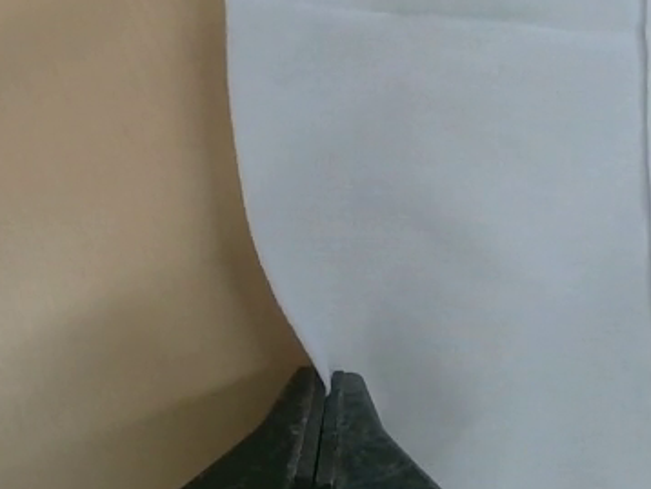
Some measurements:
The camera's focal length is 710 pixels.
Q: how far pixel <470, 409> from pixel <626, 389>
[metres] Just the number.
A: 0.039
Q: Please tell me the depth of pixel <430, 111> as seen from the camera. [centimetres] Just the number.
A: 14.7
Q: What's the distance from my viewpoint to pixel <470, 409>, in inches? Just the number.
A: 5.8
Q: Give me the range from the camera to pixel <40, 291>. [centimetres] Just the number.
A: 13.8
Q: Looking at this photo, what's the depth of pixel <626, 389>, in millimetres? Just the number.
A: 155
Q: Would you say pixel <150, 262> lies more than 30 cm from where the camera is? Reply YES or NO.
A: NO.
